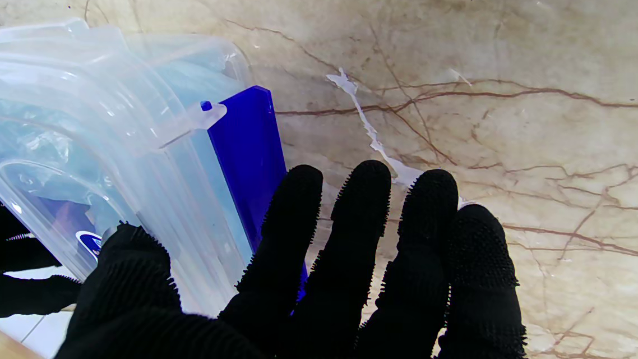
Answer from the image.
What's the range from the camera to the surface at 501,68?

102 mm

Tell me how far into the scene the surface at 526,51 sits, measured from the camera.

97 mm

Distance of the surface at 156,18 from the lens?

139 mm

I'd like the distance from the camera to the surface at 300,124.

144 mm

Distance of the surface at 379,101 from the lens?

124 mm

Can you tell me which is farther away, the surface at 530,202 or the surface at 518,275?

the surface at 518,275

